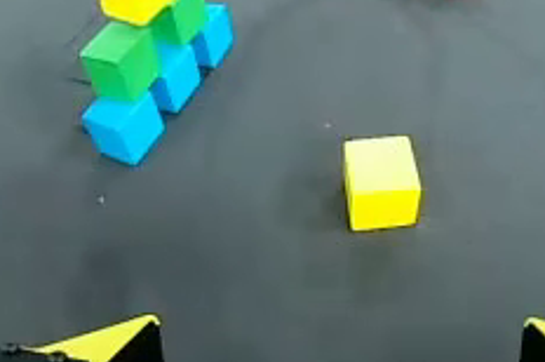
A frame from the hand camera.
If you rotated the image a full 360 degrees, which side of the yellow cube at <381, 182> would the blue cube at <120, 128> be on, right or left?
Left
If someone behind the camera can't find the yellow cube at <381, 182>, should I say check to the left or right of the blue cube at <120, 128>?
Right
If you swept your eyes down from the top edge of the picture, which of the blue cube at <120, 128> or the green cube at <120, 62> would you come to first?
The green cube
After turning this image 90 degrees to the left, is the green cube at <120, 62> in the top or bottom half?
Bottom
